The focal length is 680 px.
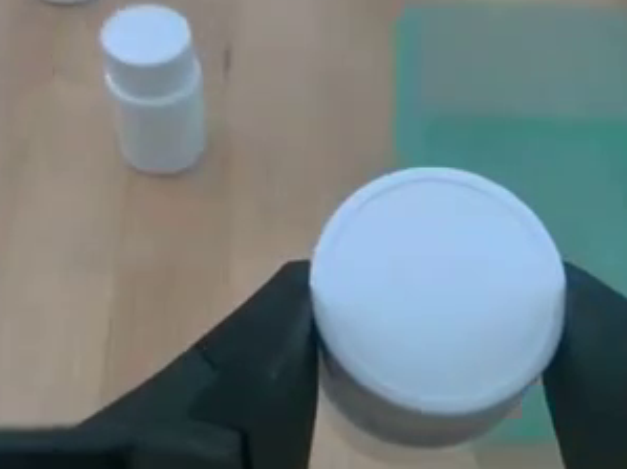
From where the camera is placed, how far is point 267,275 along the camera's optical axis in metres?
0.29

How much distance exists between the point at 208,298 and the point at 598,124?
223mm

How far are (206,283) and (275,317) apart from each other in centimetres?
21.0

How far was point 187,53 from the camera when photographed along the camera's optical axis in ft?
0.90

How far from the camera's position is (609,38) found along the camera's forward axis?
31.2cm

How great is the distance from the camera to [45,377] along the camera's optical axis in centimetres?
26.6

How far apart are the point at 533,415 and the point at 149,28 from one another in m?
0.22

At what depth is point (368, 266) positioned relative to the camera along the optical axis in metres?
0.09

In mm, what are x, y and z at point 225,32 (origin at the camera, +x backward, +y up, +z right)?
(-374, 112, -48)

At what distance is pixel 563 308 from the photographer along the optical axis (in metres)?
0.09

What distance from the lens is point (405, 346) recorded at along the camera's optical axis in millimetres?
90

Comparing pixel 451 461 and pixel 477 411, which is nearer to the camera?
pixel 477 411

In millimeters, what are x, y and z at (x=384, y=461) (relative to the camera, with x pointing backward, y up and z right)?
(-256, -83, 27)

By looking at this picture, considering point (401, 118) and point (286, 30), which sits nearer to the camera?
point (401, 118)

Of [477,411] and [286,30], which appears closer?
[477,411]

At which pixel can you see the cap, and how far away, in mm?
(439, 287), 92 mm

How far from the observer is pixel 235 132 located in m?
0.34

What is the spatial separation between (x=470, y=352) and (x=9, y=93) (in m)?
0.32
